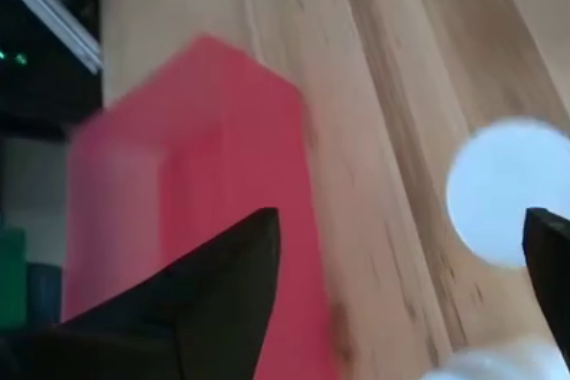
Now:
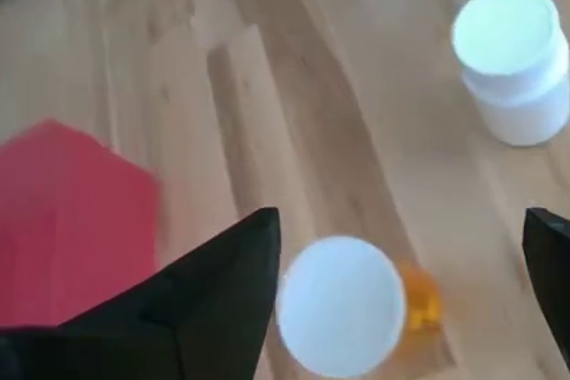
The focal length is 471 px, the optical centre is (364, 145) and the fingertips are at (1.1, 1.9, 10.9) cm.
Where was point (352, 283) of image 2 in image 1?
[529, 169]
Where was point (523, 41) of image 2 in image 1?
out of view
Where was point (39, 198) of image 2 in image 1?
[202, 110]
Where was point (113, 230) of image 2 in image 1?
[268, 136]
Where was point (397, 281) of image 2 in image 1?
out of view
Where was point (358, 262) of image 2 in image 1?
[536, 146]
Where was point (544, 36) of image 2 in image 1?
out of view
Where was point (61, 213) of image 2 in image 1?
[223, 123]
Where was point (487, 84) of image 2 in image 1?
out of view
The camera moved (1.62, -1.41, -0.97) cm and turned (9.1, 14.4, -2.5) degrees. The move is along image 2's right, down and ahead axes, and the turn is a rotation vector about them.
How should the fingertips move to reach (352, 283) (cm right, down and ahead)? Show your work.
Same point in image 1: (529, 169)
Lens distortion: small
Without the rotation = (529, 169) rotated by (-9.1, -14.4, 2.5) degrees = (404, 247)
Parallax in x = 404 - 352 = 52 px
Pixels from centre = 404 - 364 = 40 px
Depth = (focal length * move right - pixels from centre * move ahead) / parallax = (471 * 1.62 - 40 * (-0.97)) / 52 = (763.02 - (-38.8)) / 52 = 801.82 / 52 = 15.4 cm
Right of the camera = (x - centre x) * depth / focal length = (352 - 364) * 15.4 / 471 = -0.4 cm
Down from the camera = (y - centre y) * depth / focal length = (283 - 145) * 15.4 / 471 = 4.5 cm
Offset = (right, down, depth) - fingertips = (-0.4, 4.5, 15.4) - (1.1, 1.9, 10.9) = (-1.5, 2.6, 4.5) cm
Between the fingers? no
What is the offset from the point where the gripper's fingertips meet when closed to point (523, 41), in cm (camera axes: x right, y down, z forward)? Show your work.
Same point in image 1: out of view, so can't triangulate
Depth ≈ 15.4 cm
Right of the camera = (x - centre x) * depth / focal length = (523 - 364) * 15.4 / 471 = 5.2 cm
Down from the camera = (y - centre y) * depth / focal length = (41 - 145) * 15.4 / 471 = -3.4 cm
Offset = (right, down, depth) - fingertips = (5.2, -3.4, 15.4) - (1.1, 1.9, 10.9) = (4.1, -5.3, 4.5) cm
Between the fingers? no
